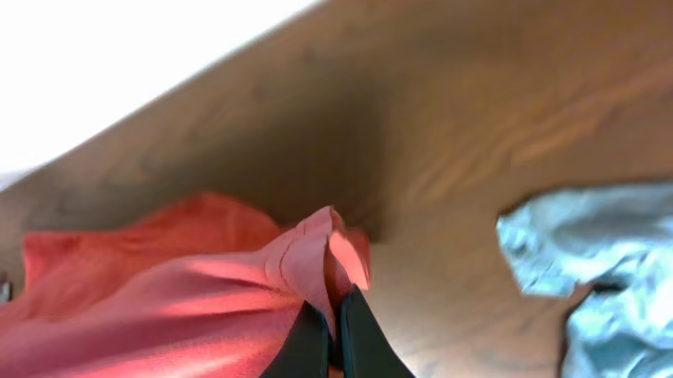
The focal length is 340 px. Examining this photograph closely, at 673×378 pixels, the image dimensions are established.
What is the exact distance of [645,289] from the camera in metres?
0.339

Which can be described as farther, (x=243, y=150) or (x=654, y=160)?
(x=243, y=150)

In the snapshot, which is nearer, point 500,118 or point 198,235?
point 500,118

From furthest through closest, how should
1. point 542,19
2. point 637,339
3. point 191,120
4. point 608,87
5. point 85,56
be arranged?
point 191,120 → point 85,56 → point 542,19 → point 608,87 → point 637,339

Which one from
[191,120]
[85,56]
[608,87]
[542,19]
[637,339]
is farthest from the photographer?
[191,120]

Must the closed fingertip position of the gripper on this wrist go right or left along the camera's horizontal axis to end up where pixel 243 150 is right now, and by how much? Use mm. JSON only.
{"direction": "left", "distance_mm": 139}

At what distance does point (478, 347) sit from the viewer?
39.3 centimetres

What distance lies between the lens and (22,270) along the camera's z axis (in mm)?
650

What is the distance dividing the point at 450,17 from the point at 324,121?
0.219m

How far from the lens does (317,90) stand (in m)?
0.502

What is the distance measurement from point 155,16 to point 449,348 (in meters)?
0.559

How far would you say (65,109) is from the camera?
0.538 metres

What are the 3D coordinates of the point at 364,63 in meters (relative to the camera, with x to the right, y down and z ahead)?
(0.044, -0.177, 0.484)

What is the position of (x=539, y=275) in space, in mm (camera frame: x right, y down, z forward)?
(224, 96, 368)

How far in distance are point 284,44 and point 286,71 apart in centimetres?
4.6

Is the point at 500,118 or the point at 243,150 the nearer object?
the point at 500,118

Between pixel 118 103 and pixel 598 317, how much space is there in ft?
2.404

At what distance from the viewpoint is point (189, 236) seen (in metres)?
0.486

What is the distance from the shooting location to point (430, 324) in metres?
0.413

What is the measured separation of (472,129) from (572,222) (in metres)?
0.151

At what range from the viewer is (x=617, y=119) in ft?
1.246

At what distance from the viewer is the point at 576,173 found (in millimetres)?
385

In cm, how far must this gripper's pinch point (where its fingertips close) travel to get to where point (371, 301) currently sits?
36.5

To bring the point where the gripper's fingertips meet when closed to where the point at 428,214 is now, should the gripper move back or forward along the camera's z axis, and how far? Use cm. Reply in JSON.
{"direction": "forward", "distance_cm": 33.6}

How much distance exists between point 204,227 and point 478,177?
38.1 cm

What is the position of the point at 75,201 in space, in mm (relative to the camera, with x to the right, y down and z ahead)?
(-481, 25, 629)

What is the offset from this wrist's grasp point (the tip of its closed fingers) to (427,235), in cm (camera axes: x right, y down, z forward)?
(11.8, 2.6, 33.2)
